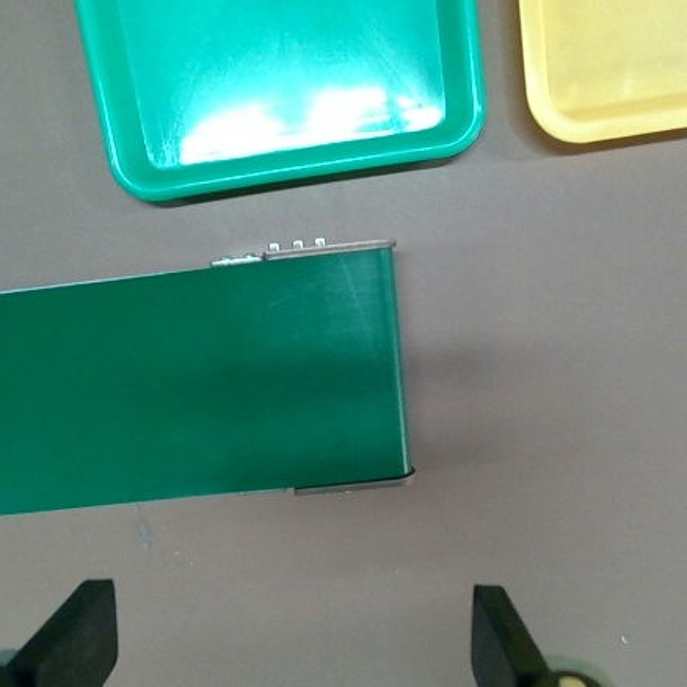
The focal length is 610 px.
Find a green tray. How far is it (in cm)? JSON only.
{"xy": [221, 94], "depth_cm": 41.7}
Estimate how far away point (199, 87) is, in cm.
41.5
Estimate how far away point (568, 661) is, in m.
0.515
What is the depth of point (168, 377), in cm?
38.7
